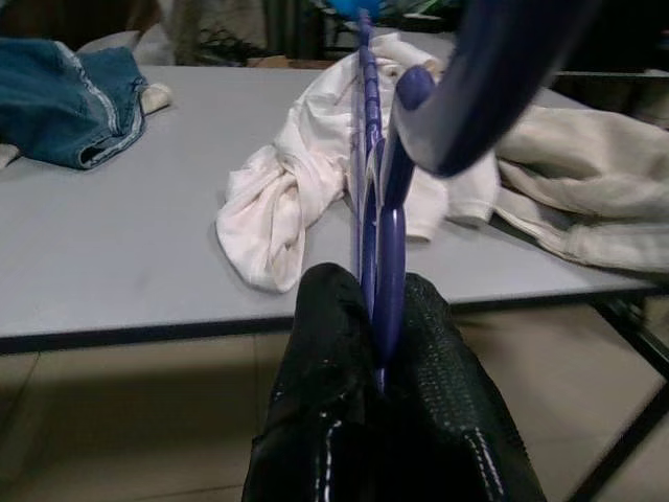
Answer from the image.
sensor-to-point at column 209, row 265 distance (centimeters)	30.6
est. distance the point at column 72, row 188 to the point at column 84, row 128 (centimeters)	7.9
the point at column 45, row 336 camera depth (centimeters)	24.8
